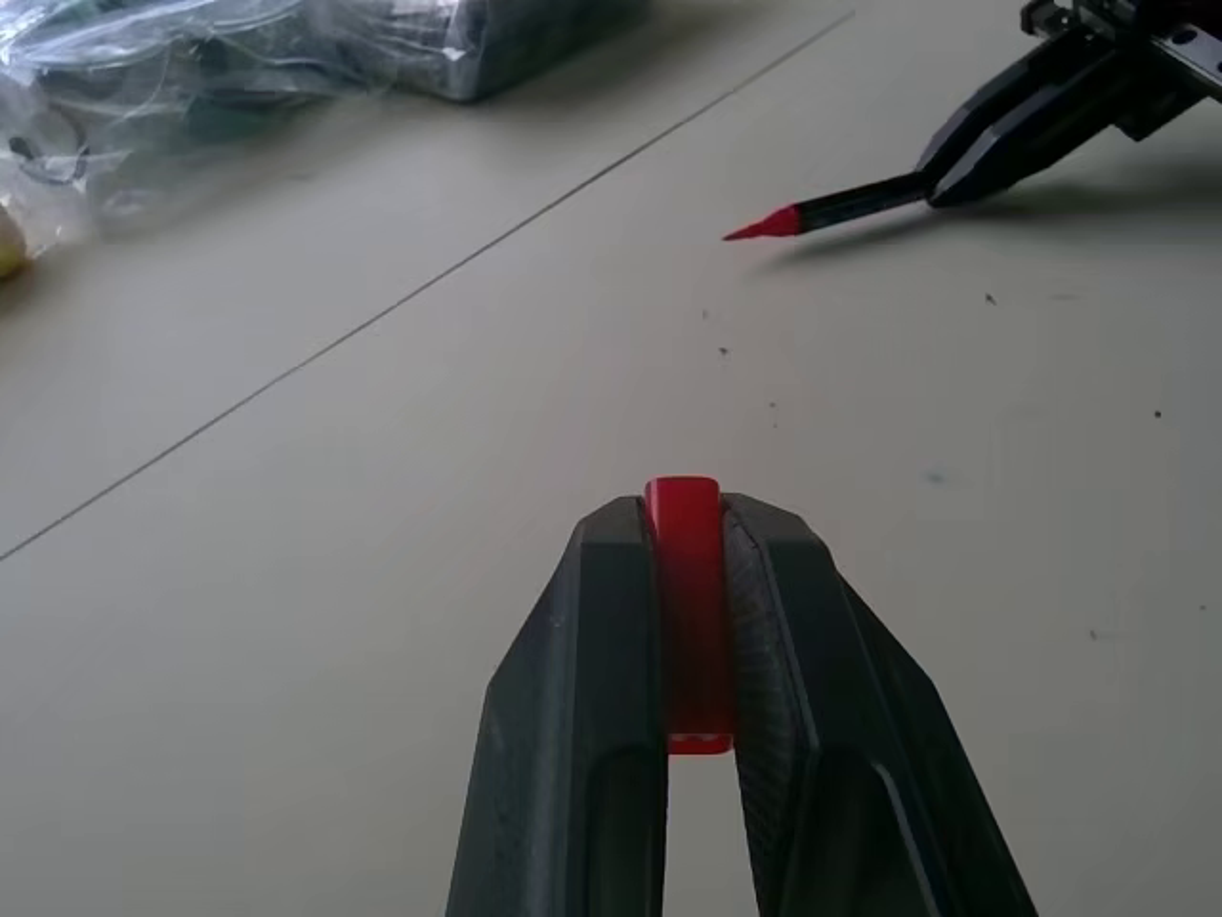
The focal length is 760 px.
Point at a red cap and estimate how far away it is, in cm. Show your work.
Position in the image: (686, 575)
Endpoints: (682, 477), (697, 753)
Apparent span = √((697 - 682)² + (753 - 477)²) = 276 px
Real span ≈ 3.2 cm
Depth = focal length · real span / apparent span = 760 · 3.2 / 276 = 8.8 cm
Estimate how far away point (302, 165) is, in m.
0.365
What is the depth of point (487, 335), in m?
0.259
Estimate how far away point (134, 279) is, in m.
0.312
